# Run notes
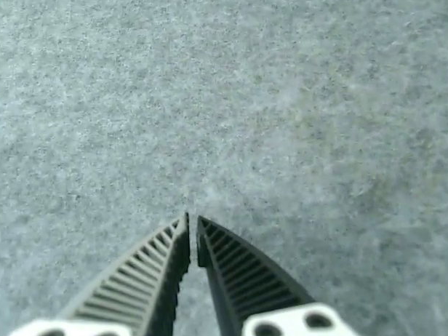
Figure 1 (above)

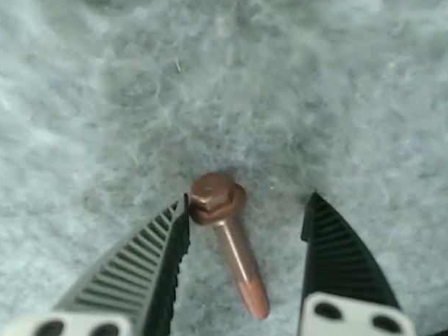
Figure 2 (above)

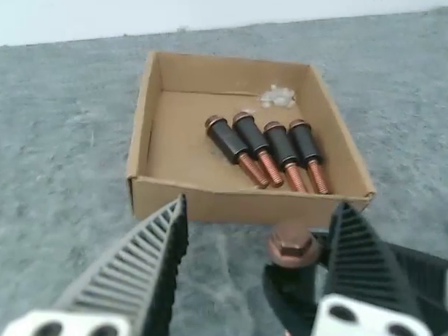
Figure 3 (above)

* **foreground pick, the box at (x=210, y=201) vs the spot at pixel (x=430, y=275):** The spot at pixel (x=430, y=275)
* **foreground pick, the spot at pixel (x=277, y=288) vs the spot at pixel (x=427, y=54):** The spot at pixel (x=277, y=288)
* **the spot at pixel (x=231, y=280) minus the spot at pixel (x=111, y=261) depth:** 103 mm
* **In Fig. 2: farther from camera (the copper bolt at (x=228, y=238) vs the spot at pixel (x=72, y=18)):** The copper bolt at (x=228, y=238)
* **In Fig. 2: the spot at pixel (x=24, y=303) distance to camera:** 143 mm
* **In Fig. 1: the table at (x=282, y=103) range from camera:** 204 mm
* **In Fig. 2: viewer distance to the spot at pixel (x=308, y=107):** 107 mm
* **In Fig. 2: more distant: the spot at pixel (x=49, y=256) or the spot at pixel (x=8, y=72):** The spot at pixel (x=49, y=256)
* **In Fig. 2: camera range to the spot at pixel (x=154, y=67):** 100 mm
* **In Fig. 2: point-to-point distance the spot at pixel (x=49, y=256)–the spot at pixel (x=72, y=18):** 89 mm
